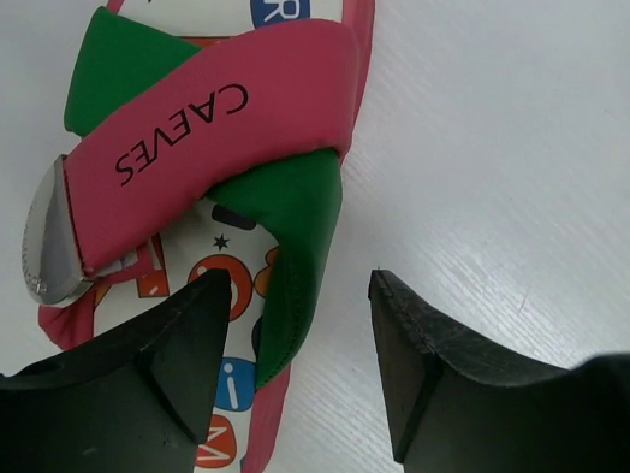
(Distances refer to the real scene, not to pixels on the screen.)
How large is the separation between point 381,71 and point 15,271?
191mm

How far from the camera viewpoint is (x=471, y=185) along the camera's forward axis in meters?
0.213

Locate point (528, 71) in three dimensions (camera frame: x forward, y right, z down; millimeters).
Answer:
(207, 95, -74)

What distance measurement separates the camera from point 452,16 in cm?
20.5

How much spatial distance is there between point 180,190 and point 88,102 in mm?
62

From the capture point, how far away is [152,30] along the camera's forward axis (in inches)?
6.29

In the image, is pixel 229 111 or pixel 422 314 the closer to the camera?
pixel 422 314

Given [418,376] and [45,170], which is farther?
[45,170]

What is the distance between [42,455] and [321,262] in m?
0.100

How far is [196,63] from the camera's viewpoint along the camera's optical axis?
135 millimetres

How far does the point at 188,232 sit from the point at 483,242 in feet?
0.431

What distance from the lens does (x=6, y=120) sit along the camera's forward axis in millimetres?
210

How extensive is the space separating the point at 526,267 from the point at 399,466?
14.9 cm

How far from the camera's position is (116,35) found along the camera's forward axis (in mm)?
162

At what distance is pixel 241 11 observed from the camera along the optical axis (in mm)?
171

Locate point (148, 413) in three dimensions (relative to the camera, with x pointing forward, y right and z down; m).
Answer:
(0.079, -0.028, 0.030)

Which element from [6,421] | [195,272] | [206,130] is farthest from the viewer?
[195,272]

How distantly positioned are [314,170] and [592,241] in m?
0.153

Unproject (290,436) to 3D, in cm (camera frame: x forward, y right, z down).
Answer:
(22.5, -1.2, 9.5)

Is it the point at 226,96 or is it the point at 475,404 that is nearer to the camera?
the point at 475,404

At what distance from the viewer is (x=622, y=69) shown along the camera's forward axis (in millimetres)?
207

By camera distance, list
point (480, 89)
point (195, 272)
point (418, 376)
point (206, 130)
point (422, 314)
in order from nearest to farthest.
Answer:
point (418, 376), point (422, 314), point (206, 130), point (195, 272), point (480, 89)

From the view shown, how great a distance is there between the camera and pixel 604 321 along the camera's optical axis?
22.0cm
